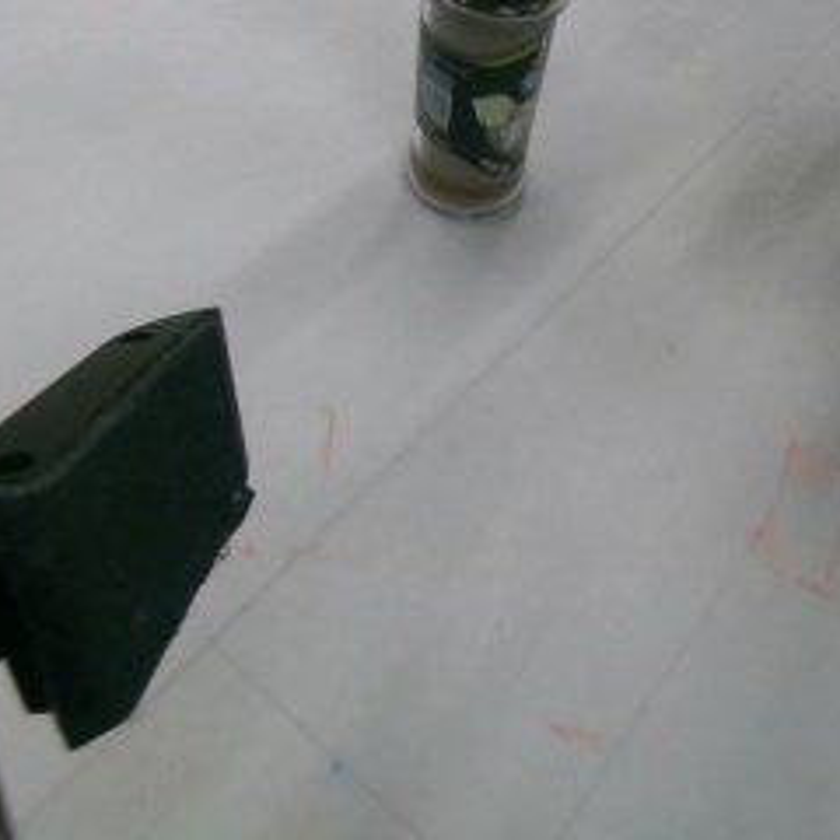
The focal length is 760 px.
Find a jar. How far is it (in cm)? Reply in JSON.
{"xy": [488, 36], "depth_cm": 19.5}
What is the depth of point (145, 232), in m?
0.232
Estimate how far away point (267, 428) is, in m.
0.209
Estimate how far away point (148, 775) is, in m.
0.167
